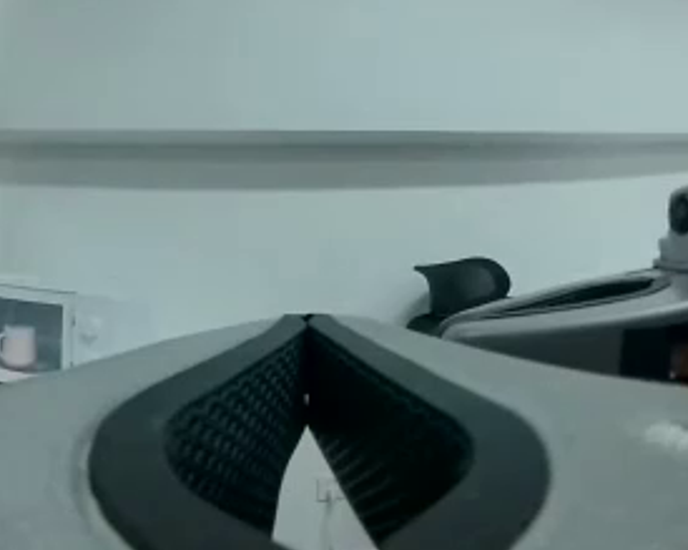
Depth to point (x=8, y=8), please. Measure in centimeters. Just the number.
82.9
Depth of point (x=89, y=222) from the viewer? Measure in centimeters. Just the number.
109.1
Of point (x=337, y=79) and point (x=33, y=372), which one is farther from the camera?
point (x=337, y=79)
